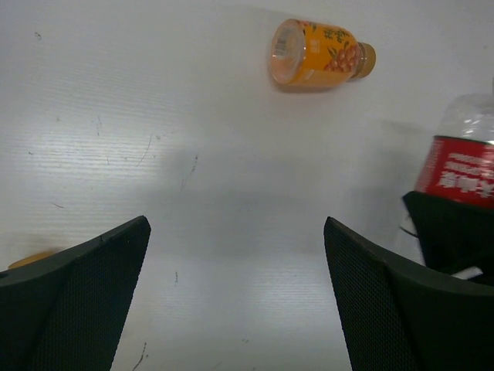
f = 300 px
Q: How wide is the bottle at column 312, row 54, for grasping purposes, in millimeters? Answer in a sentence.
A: The bottle at column 312, row 54 is roughly 59 mm across.
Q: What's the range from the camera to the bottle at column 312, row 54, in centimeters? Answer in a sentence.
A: Relative to the camera, the bottle at column 312, row 54 sits at a depth of 28.9 cm.
